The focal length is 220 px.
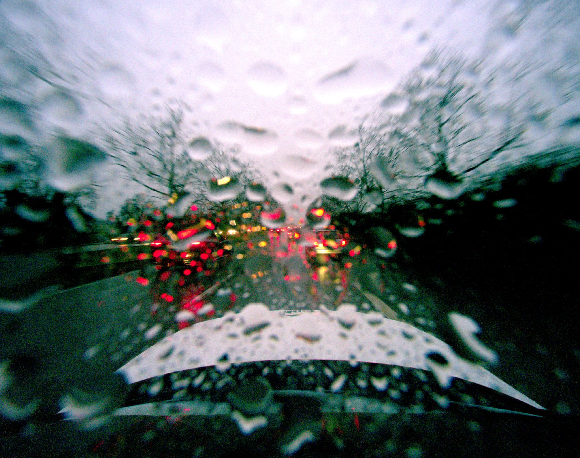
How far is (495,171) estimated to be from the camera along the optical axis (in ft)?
37.9

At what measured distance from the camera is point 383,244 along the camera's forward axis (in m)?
16.0

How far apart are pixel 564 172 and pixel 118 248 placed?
24667mm

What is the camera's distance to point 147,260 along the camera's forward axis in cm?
649

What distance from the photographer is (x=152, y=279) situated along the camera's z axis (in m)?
6.28

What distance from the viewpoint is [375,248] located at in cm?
1500

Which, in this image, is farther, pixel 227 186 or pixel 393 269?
pixel 227 186

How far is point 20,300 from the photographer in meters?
4.79

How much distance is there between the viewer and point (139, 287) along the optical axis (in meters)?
6.26

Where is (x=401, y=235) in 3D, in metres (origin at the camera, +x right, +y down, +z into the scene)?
(9.09, 0.62, 18.43)

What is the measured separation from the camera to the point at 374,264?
29.1 feet

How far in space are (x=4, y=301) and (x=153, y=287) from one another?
267 cm

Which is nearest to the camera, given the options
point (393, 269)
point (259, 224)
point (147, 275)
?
point (147, 275)

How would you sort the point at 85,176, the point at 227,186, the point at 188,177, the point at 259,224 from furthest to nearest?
the point at 259,224, the point at 227,186, the point at 188,177, the point at 85,176

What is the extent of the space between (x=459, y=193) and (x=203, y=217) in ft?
114

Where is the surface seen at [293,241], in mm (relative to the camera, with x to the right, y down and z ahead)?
(-51, 1556, 24936)

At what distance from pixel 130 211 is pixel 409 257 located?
61.2 meters

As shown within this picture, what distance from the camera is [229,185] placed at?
2931 centimetres

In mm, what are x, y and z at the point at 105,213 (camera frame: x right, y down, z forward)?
(-45014, -3456, 51942)

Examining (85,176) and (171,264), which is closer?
(171,264)

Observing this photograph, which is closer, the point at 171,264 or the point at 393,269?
the point at 171,264

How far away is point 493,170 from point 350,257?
8336 millimetres

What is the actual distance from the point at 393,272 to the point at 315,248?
3.29 m
